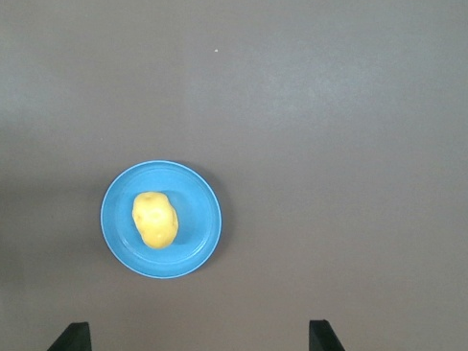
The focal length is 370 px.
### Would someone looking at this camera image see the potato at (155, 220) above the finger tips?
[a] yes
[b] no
[a] yes

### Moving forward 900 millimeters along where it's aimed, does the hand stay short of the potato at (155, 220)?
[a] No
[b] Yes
[a] No

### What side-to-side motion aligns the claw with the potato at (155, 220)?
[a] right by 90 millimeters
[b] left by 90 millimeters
[b] left by 90 millimeters

